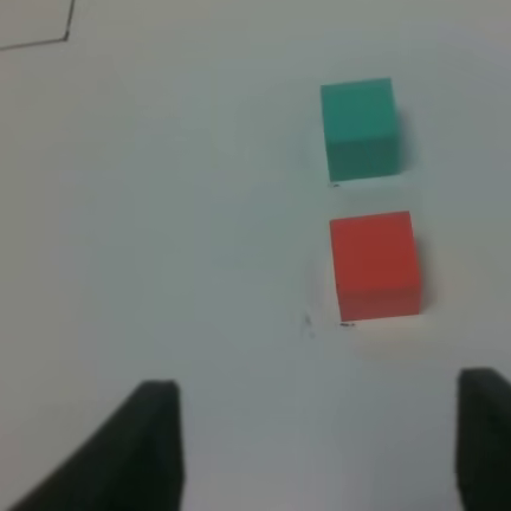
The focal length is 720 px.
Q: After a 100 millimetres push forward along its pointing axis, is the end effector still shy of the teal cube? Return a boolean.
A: True
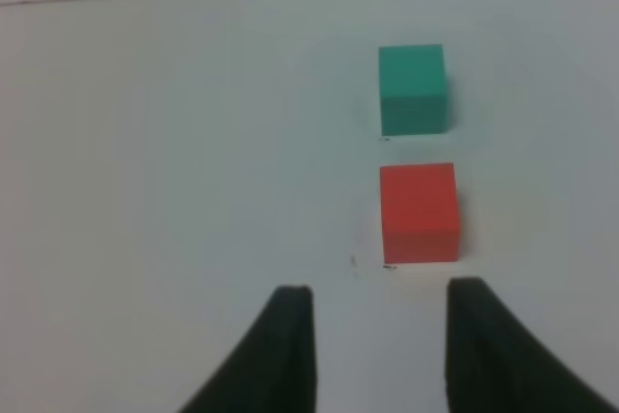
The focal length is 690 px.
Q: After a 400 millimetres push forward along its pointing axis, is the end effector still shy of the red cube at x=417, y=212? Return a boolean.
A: False
